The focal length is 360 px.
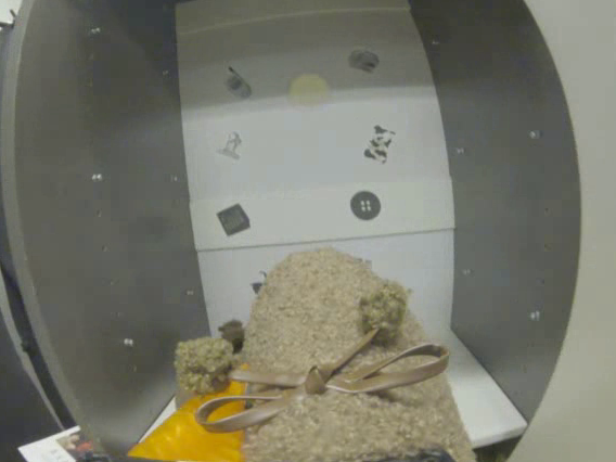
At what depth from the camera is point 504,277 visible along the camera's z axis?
0.322 m

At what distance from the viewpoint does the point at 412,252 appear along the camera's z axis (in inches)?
18.29

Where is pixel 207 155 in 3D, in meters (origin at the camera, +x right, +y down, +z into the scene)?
(-0.134, -0.119, 0.459)

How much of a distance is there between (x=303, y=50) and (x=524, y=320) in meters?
0.465

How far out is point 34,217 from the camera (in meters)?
0.184

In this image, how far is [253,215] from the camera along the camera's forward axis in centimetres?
46.6

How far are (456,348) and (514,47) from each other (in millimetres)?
400

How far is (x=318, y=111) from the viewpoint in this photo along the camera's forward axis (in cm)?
45.1

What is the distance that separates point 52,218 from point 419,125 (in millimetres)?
438

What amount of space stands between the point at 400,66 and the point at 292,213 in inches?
11.20

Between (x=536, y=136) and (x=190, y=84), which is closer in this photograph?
(x=536, y=136)

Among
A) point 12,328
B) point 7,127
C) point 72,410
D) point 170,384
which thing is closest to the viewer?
point 7,127

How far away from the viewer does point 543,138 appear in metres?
0.230

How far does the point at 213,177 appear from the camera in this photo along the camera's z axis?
1.515 feet

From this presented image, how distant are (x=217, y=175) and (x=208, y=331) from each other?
0.830 feet

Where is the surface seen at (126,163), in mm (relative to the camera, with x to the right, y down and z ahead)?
(-174, -78, 307)

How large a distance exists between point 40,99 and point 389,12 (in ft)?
1.582

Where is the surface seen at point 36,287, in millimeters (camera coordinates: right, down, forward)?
(-173, 42, 177)

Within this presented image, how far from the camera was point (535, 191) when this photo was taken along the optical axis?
0.257 meters

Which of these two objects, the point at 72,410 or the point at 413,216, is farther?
the point at 413,216

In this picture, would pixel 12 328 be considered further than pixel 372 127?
Yes

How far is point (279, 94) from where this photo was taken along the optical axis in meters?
0.450

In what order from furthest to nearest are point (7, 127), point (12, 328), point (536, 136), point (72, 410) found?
point (12, 328)
point (536, 136)
point (72, 410)
point (7, 127)
